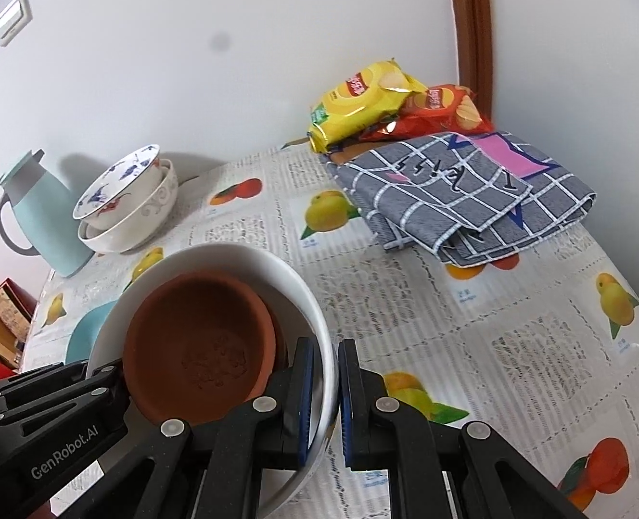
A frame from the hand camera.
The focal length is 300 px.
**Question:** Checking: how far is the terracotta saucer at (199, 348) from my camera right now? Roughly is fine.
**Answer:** 13 centimetres from the camera.

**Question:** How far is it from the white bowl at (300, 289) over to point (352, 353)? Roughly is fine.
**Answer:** Approximately 3 centimetres.

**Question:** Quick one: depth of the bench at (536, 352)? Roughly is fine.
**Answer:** I'd say 19 centimetres.

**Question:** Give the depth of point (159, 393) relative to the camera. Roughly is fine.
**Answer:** Close to 11 centimetres.

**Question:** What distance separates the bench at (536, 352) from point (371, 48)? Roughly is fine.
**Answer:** About 53 centimetres apart.

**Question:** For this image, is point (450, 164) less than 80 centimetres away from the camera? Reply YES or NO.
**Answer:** YES

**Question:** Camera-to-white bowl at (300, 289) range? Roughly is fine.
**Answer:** 11 centimetres from the camera.

